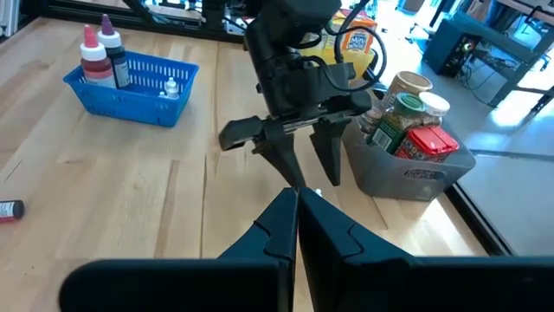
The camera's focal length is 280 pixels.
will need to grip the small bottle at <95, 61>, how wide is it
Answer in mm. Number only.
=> 32
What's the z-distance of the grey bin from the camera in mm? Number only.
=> 364
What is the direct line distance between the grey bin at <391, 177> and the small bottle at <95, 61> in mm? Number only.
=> 409
